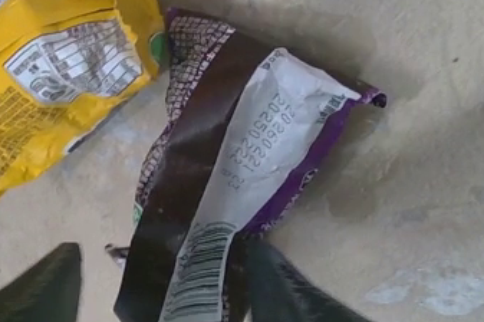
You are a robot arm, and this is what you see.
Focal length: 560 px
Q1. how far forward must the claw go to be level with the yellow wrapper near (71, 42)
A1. 0.033 meters.

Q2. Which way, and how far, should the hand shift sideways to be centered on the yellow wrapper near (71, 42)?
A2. 0.022 meters left.

